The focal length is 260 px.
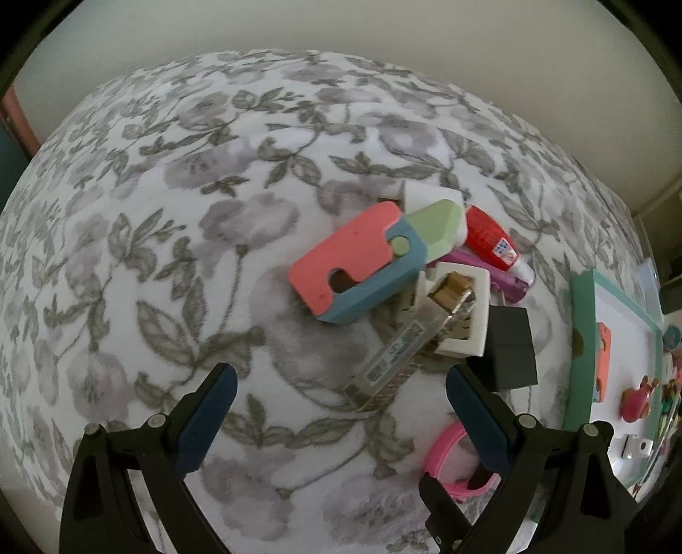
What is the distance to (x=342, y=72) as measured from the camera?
242mm

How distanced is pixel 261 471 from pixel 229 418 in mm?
36

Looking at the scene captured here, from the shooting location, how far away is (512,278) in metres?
0.15

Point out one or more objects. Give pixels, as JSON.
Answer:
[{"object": "patterned metal bracelet", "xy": [400, 353]}]

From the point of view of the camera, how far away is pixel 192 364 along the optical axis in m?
0.13

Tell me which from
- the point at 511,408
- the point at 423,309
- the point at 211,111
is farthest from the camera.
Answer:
the point at 211,111

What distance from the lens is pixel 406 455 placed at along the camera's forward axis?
0.13 meters

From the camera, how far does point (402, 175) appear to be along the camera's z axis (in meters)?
0.19

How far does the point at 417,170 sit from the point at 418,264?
0.11 m

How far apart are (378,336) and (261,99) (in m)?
0.26

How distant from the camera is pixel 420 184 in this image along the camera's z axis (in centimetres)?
15.6

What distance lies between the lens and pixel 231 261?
0.505 ft

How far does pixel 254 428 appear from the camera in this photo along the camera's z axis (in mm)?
126

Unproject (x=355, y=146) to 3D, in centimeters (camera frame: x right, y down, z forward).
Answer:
(1.3, -12.0, 19.0)

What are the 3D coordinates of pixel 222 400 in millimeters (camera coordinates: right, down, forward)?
(-46, 42, 89)

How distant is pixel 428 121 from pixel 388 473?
0.30 metres

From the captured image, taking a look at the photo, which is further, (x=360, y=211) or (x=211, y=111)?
(x=211, y=111)

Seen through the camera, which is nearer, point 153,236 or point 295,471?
point 295,471
